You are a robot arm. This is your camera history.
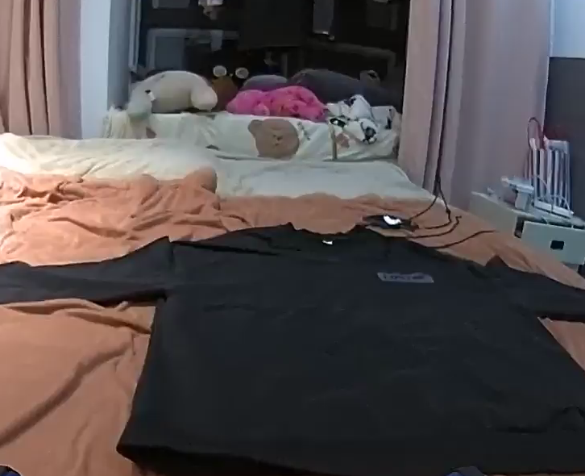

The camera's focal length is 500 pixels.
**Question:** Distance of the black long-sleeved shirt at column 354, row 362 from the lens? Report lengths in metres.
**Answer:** Looks like 0.53 metres.

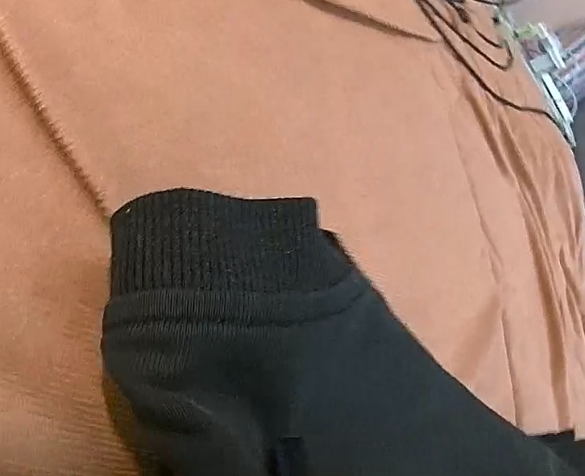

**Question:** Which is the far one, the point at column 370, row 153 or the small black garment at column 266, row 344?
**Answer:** The point at column 370, row 153, by depth.

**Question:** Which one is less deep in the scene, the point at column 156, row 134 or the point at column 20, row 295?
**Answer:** The nearer one is the point at column 20, row 295.

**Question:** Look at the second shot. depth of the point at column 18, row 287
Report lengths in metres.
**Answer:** I'd estimate 0.09 metres.

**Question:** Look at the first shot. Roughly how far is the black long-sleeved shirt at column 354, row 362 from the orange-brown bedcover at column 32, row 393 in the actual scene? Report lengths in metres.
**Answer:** 0.34 metres or so.

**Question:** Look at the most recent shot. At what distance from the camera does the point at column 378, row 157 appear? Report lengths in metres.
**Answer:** Roughly 0.22 metres from the viewpoint.

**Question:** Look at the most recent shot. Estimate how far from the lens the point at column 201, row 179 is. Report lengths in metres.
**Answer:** About 0.14 metres from the camera.

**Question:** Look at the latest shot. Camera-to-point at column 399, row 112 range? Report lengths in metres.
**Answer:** The camera is 0.27 metres from the point at column 399, row 112.

